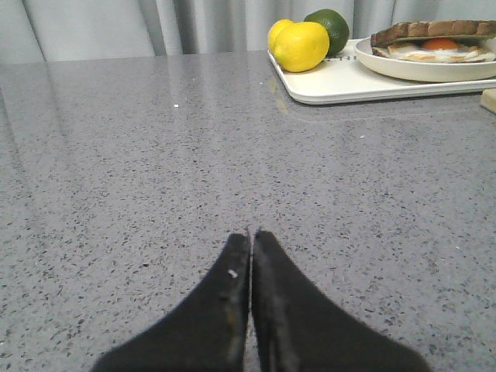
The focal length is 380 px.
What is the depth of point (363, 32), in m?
0.696
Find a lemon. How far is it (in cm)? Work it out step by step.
Location: (302, 43)
Edges: (273, 46), (328, 46)
Size in the image = 328 - 273 = 55 px
Physical size ≈ 7.5 cm
Depth = focal length * physical size / size in the image = 380 * 7.5 / 55 = 51.8 cm
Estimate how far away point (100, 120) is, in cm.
40.9
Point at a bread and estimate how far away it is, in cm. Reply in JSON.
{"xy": [404, 31], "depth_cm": 47.0}
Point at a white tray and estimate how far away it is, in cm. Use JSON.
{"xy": [339, 80], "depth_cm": 48.2}
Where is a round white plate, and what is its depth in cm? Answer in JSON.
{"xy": [421, 71], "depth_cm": 43.2}
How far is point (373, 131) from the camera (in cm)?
34.2
